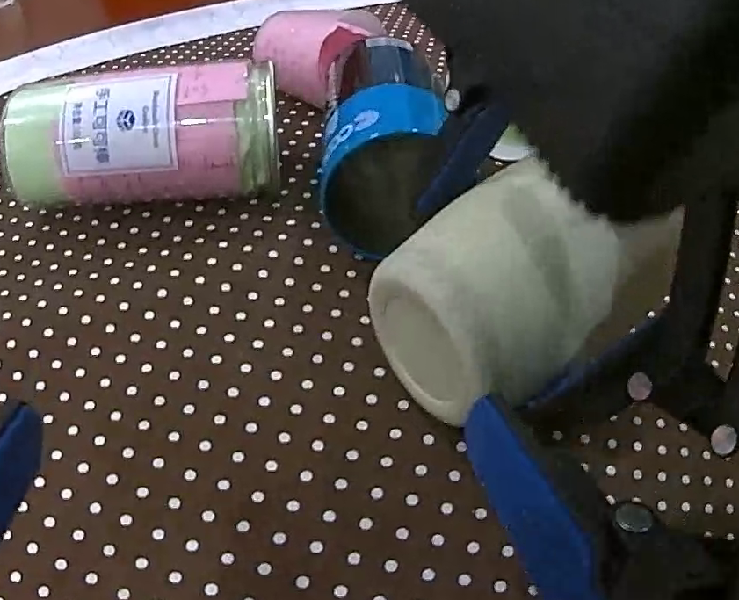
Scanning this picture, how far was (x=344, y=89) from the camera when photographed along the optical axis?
24.2 centimetres

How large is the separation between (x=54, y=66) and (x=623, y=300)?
1.500 ft

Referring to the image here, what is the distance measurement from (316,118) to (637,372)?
0.258 m

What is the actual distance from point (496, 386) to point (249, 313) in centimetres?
11.0

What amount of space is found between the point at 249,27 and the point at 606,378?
431 mm

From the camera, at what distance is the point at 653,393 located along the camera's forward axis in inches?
4.88

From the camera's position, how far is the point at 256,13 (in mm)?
457

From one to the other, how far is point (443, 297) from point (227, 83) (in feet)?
0.478

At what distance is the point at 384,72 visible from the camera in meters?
0.232

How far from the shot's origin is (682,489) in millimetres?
178

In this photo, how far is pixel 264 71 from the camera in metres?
0.228

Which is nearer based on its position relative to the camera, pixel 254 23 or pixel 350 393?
pixel 350 393

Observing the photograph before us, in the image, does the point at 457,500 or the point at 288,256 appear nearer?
the point at 457,500

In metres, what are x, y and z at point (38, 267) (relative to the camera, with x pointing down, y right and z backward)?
(-0.014, -0.156, -0.222)

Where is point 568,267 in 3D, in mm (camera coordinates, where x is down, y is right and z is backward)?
(-9, 60, -154)

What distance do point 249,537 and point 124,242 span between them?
0.156 metres

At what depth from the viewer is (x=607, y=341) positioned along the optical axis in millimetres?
169

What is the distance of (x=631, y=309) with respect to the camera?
171 mm

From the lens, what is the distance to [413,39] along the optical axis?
1.394ft

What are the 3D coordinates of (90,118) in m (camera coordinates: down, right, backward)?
(-0.081, -0.122, -0.208)

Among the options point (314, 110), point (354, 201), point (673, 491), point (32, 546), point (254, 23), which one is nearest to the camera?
point (32, 546)

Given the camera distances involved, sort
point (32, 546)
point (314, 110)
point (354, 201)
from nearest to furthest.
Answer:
point (32, 546) → point (354, 201) → point (314, 110)

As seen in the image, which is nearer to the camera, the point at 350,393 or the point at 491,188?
the point at 491,188
